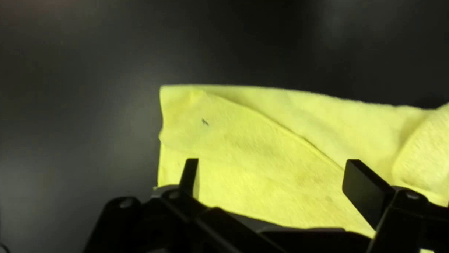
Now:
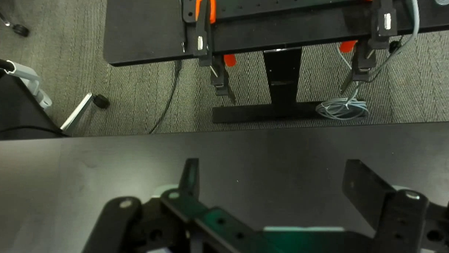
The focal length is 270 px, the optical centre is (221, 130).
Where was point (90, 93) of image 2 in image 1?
out of view
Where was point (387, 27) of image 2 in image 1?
out of view
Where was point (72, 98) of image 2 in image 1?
out of view
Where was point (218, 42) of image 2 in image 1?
out of view
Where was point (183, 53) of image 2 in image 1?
out of view
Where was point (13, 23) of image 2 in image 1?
out of view
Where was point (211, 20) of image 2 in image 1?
out of view
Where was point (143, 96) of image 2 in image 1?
out of view
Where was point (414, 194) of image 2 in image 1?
on the gripper
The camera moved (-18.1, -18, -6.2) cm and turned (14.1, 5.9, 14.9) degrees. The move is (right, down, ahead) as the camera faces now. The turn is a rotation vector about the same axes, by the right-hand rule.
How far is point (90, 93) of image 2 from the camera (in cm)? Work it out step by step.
Match in image 1: out of view, so can't triangulate
Estimated depth ≈ 144.1 cm
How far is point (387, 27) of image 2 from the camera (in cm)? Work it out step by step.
Match in image 1: out of view, so can't triangulate
Estimated depth ≈ 31.0 cm
